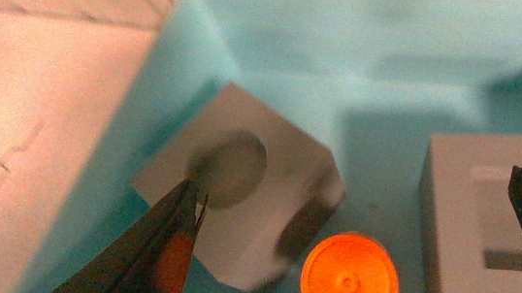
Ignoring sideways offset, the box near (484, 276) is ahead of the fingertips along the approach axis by 1.3 in.
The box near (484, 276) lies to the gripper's right.
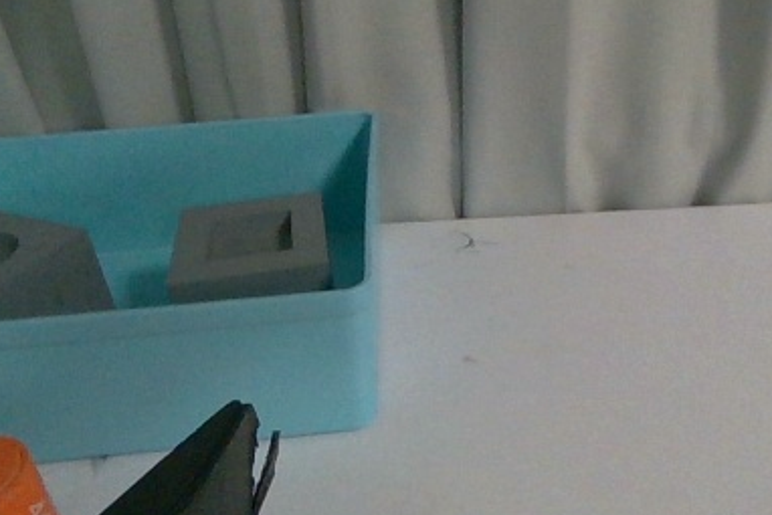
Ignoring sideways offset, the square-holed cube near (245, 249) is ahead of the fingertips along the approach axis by 13.0 in.
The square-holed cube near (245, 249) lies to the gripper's left.
